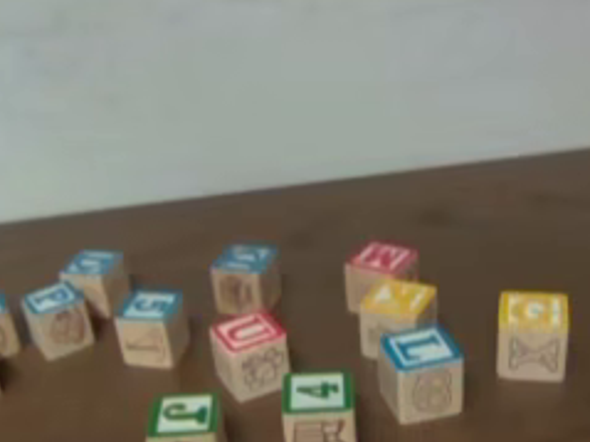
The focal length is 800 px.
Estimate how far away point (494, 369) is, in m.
0.39
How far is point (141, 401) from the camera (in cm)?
41.1
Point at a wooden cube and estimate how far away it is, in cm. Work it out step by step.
Pixel: (425, 361)
Edge pixels: (420, 329), (420, 421)
Size in the image = 421 - 329 = 92 px
Physical size: about 4.1 cm
Distance = focal length * physical size / size in the image = 800 * 4.1 / 92 = 35.7 cm
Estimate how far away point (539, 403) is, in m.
0.36
